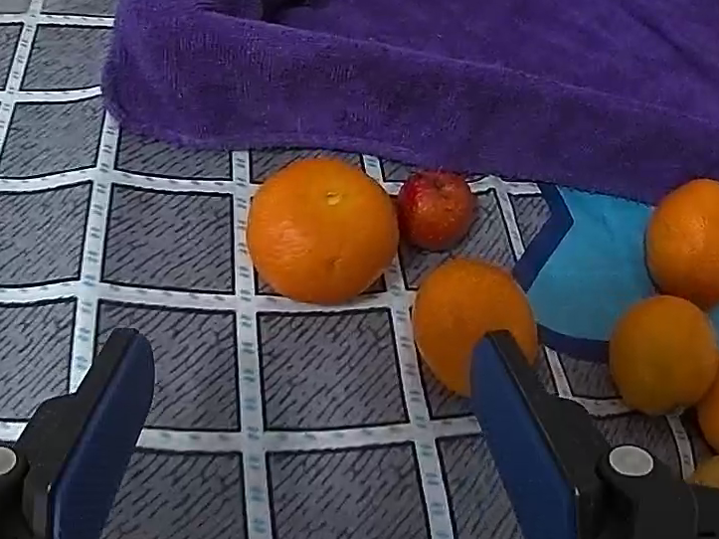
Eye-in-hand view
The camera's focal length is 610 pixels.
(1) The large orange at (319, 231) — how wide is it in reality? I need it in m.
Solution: Roughly 0.037 metres
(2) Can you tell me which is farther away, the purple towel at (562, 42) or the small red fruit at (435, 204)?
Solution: The purple towel
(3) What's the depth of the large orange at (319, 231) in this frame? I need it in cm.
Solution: Roughly 15.0 centimetres
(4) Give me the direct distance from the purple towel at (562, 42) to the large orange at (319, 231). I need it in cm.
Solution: Roughly 16.7 centimetres
